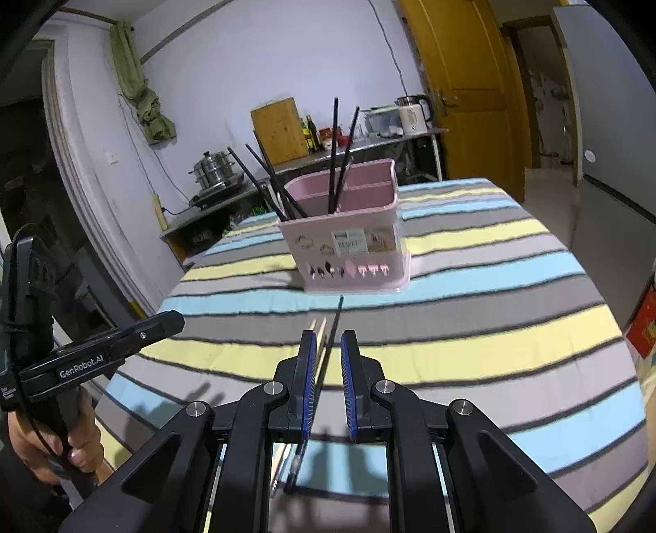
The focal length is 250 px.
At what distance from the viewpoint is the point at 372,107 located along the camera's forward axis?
4.824ft

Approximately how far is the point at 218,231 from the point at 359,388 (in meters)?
1.626

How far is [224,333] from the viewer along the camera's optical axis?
0.332 meters

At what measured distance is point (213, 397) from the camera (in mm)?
246

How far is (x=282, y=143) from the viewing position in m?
1.510

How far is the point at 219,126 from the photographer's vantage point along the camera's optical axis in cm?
142.8

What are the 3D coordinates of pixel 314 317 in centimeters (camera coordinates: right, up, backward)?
(-1.5, -5.3, -30.8)

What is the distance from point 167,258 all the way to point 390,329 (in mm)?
1513

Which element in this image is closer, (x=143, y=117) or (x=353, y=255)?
(x=353, y=255)

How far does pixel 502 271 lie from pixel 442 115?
4.834 feet

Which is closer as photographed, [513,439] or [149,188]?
[513,439]

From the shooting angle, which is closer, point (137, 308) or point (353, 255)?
point (353, 255)

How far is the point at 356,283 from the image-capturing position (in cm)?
32.0

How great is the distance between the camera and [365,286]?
1.037 ft

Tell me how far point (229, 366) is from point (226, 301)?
0.141 metres

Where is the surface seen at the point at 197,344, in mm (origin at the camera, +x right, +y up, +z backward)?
(-193, -103, -331)

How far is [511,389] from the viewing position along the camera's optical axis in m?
0.157
